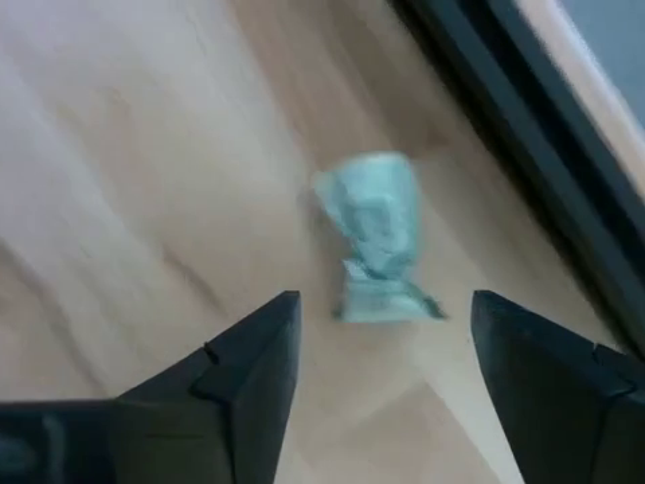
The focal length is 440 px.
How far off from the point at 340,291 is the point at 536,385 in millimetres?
64

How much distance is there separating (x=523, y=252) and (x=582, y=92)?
4.9 cm

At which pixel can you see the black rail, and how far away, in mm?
(573, 202), 112 mm

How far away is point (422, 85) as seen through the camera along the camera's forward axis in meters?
0.125

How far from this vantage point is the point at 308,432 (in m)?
0.131

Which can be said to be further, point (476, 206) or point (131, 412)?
point (476, 206)

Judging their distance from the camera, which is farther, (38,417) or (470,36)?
(470,36)

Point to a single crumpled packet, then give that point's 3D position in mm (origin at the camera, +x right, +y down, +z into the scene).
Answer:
(378, 256), at (16, 4, 119)

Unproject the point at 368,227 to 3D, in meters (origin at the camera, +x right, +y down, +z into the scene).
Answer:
(0.013, -0.004, 0.119)

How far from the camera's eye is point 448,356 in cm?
12.8

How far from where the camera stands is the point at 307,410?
13.0 cm

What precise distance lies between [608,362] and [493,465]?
8.1cm

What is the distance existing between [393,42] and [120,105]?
80mm

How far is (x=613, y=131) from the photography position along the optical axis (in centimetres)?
12.1

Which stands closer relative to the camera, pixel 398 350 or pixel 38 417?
pixel 38 417

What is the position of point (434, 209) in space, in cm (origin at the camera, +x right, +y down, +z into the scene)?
(3.3, -1.0, 12.7)

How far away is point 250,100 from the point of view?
0.417ft

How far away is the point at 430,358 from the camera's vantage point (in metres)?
0.129

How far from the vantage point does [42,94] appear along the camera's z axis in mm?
129
